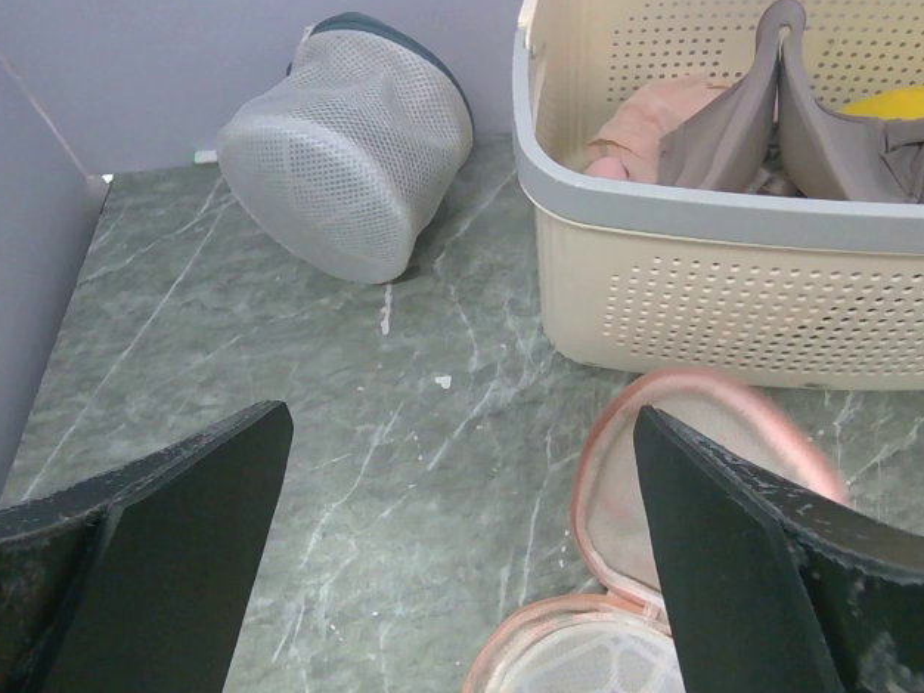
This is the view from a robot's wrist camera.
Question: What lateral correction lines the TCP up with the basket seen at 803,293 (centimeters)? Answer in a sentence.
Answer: Relative to the jaws, the side-to-side position of the basket seen at 803,293 is 17.9 cm right.

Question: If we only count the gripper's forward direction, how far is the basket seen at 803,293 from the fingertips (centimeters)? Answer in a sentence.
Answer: Moving straight along its axis, the tool tip reaches the level of the basket seen at 803,293 after 16.2 cm.

